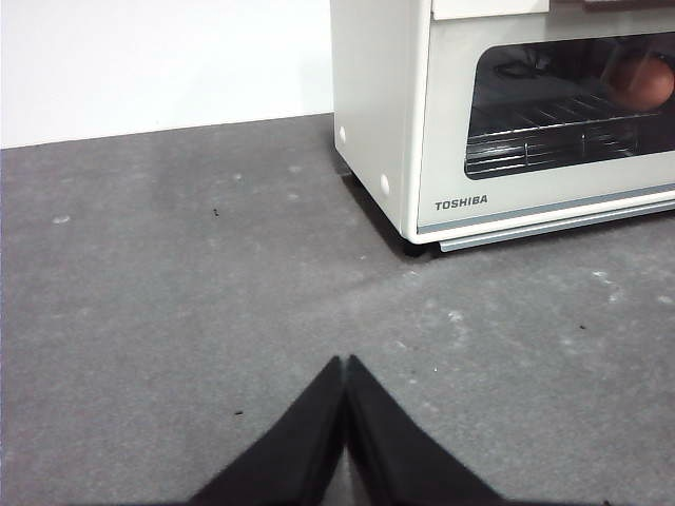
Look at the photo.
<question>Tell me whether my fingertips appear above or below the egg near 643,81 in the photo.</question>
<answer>Below.</answer>
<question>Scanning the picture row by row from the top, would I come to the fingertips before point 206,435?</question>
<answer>Yes.</answer>
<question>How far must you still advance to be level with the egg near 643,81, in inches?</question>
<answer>10.1 in.</answer>
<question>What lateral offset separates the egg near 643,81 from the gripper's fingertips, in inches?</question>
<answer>Right by 8.2 in.</answer>
